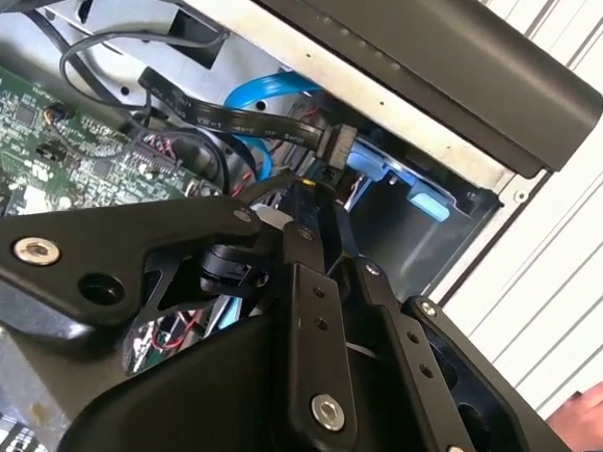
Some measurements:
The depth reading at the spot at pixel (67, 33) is 266mm.
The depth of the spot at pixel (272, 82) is 140mm.
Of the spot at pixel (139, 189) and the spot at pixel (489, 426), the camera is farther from the spot at pixel (139, 189).
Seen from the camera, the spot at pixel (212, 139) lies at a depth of 289mm.
